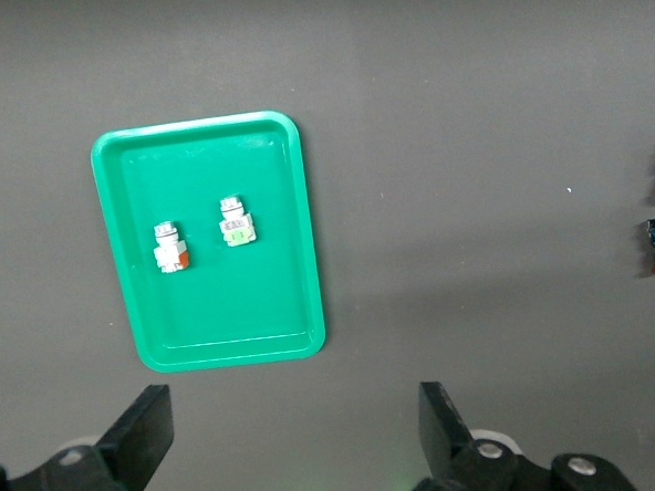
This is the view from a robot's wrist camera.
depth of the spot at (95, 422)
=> 649 mm.
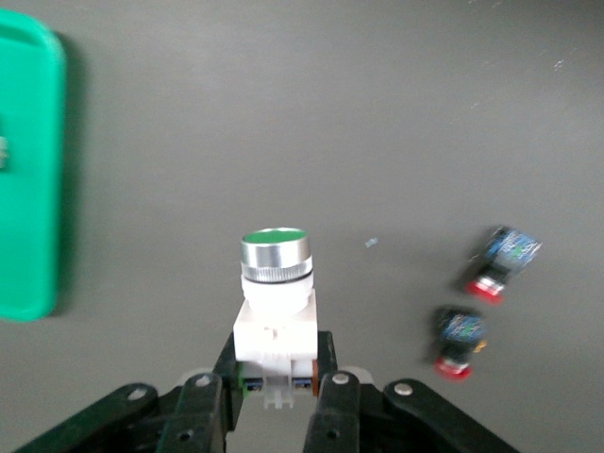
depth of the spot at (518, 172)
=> 381 mm.
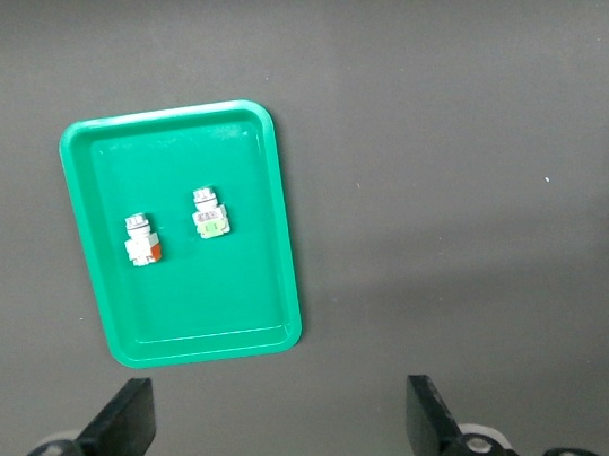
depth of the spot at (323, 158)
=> 566 mm.
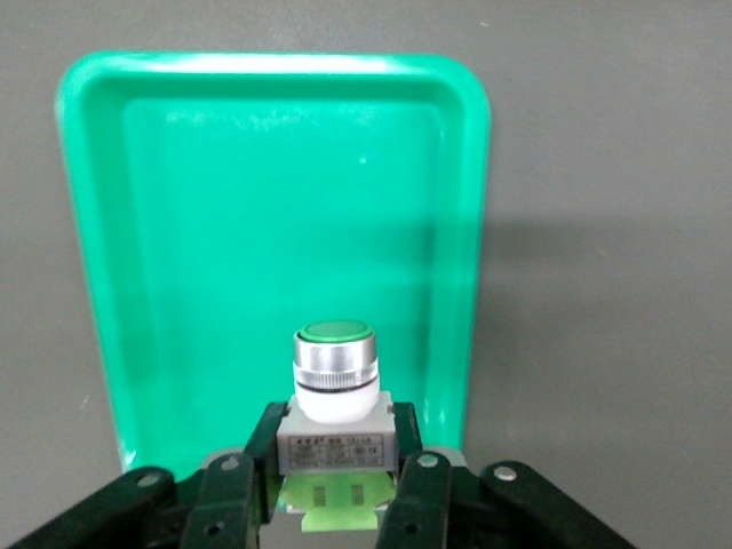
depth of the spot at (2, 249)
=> 327 mm.
